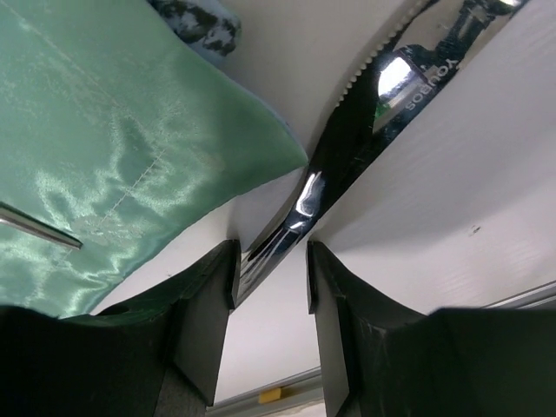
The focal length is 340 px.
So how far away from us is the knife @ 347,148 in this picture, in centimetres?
About 10.7 centimetres.
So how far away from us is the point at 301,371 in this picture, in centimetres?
About 25.0 centimetres.
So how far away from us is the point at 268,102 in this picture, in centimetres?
About 9.9 centimetres.
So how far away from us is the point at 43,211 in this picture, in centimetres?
About 13.2 centimetres.
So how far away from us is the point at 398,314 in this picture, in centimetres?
About 7.3 centimetres.
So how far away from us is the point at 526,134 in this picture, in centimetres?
About 10.3 centimetres.
